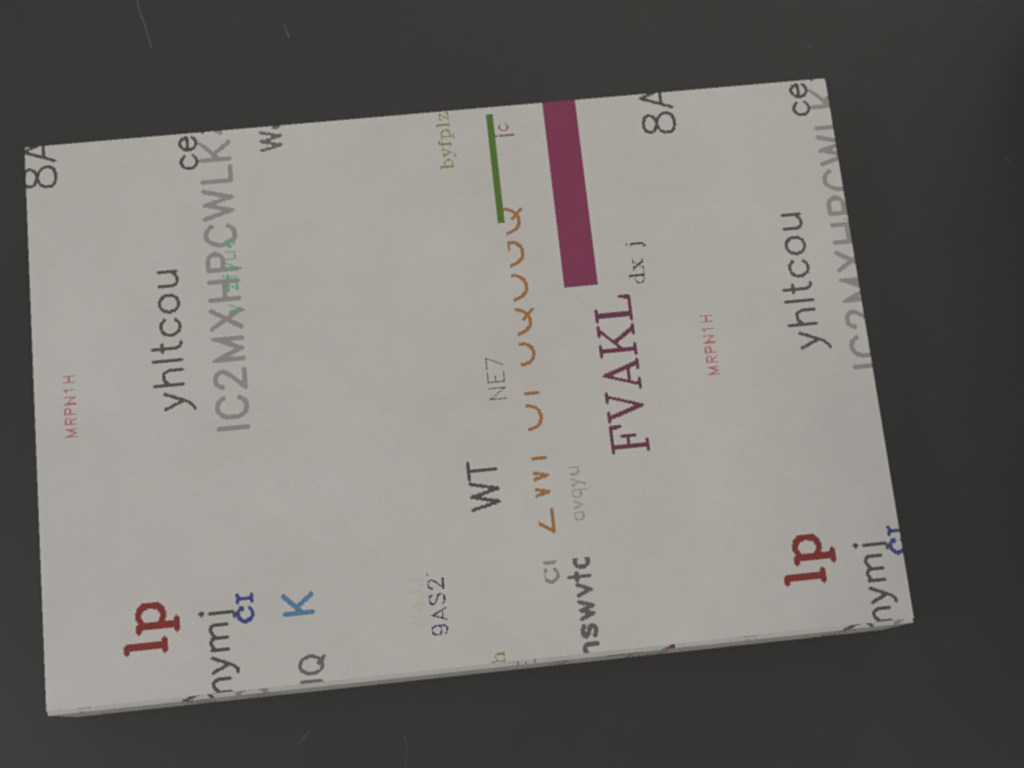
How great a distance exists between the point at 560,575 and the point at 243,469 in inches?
3.26

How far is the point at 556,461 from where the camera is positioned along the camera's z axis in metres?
0.377

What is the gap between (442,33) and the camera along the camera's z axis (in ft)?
1.422

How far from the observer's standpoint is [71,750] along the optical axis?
0.385m

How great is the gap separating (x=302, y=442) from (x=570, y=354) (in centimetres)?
7.1

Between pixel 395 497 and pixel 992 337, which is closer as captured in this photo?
pixel 395 497

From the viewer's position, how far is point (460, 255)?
38.8cm

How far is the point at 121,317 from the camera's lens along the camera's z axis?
0.381 m

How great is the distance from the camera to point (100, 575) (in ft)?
1.204

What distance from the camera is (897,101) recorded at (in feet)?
1.422

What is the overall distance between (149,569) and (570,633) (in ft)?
0.341

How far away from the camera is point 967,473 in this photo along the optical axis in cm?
41.0

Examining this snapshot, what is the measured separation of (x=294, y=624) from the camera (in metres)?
0.366

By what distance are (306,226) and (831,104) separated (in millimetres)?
156

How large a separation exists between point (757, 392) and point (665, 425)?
2.5cm

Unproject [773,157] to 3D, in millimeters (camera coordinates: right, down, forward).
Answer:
(69, -60, 397)

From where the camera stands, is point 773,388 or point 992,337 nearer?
point 773,388

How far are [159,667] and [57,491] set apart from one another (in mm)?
50

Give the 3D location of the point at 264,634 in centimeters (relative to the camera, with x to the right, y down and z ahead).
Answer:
(-6.0, 6.1, 36.5)

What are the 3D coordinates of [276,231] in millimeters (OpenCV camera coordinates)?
(-61, -39, 388)
